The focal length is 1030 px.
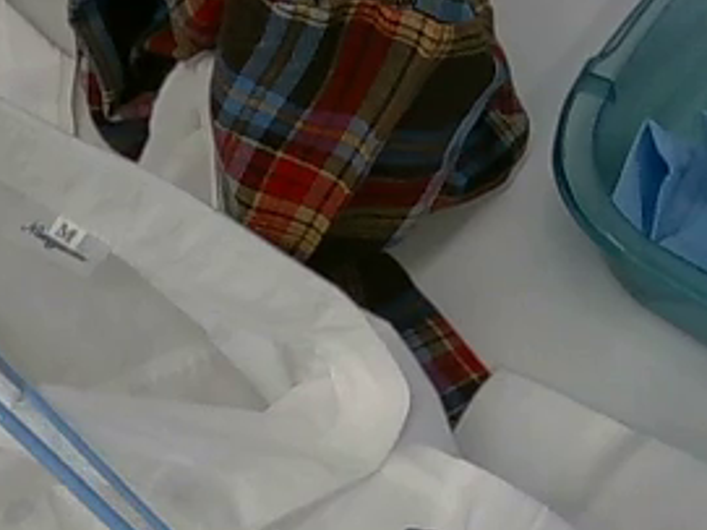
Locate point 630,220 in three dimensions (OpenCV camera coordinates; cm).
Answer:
(11.7, -1.8, 47.0)

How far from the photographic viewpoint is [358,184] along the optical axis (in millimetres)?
430

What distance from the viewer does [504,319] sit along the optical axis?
0.531 metres

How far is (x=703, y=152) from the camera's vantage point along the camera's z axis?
50.7 cm

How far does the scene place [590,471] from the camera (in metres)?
0.492

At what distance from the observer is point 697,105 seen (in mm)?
574

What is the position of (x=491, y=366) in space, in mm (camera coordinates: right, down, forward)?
(66, 51, 519)

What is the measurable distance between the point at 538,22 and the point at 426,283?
17.6 centimetres

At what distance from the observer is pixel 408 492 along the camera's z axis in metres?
0.361

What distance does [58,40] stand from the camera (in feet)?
2.090

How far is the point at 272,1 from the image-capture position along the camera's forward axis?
0.361 meters

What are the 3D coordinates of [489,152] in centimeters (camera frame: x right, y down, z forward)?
(6.6, -5.5, 54.2)

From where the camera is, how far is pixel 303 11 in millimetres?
363
